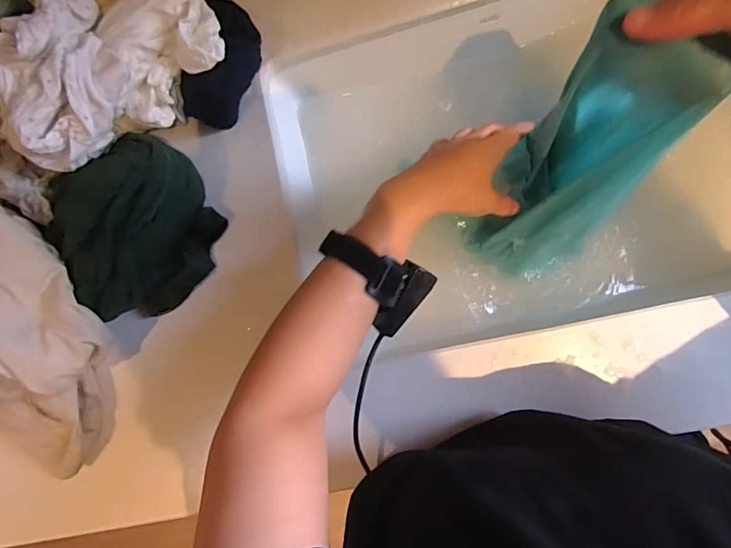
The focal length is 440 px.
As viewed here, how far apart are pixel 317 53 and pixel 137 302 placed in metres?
0.328

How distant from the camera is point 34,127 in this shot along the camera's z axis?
1.249 ft

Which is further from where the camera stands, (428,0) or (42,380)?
(428,0)

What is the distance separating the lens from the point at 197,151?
50.7 centimetres

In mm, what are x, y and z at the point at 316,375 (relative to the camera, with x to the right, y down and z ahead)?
(-34, 73, 319)

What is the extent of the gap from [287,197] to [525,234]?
0.832 ft

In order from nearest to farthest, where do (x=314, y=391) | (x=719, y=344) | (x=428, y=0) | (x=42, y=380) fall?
(x=314, y=391), (x=719, y=344), (x=42, y=380), (x=428, y=0)

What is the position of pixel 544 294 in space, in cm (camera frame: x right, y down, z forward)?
(20.6, 2.3, 49.7)

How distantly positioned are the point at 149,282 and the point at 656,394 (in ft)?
1.624

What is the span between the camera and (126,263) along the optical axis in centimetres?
43.2

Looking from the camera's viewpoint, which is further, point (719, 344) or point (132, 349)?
point (132, 349)

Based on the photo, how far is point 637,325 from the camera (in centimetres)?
40.3

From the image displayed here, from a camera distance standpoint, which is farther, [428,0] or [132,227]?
[428,0]

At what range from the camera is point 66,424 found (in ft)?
1.519

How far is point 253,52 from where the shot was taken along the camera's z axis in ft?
1.586

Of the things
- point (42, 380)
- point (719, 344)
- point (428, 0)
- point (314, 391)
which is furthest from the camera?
point (428, 0)

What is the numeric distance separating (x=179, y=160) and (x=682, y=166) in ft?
1.843

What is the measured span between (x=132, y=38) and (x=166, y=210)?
15.5 cm

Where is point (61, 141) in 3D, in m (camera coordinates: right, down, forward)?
(-0.263, -0.115, 0.397)

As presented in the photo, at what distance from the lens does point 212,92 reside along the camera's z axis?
46.6 cm

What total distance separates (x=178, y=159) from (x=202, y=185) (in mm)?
40

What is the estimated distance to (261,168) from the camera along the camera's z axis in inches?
19.02

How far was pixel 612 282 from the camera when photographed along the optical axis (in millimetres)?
485
